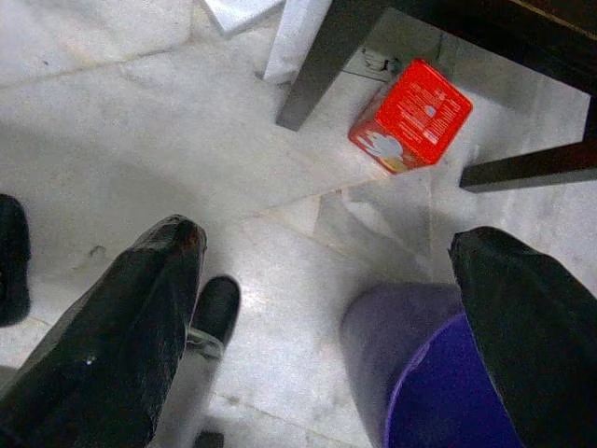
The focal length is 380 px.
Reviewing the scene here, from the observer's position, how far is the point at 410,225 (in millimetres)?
666

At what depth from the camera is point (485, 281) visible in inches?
3.37

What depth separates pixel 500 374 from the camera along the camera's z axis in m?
0.081

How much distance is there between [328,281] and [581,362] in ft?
1.920

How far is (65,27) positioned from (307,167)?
41.8 centimetres

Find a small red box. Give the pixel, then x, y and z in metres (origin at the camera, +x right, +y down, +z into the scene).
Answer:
(410, 114), at (0.156, -0.146, 0.520)

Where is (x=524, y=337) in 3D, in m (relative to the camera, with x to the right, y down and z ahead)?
(0.043, 0.022, 0.072)

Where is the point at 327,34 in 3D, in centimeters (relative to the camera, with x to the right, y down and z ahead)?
(2.4, -14.7, 29.8)

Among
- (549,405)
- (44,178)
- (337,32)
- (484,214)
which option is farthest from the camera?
(484,214)

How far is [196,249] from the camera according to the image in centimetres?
9.3

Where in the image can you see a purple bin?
(448, 383)

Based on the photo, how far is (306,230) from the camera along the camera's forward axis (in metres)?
0.629

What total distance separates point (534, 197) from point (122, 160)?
73.0cm

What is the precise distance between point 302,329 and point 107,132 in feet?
1.446

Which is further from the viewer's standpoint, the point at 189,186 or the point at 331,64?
the point at 189,186

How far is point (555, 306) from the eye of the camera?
65 millimetres

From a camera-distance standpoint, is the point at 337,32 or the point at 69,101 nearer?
the point at 337,32

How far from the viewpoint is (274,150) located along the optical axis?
61.7cm

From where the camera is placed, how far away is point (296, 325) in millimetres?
631
